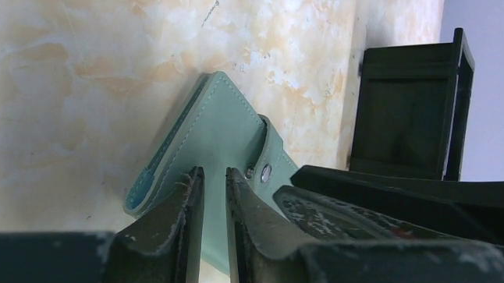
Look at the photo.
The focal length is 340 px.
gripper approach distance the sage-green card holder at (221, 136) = 24 millimetres
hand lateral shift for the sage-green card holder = Right: 5 millimetres
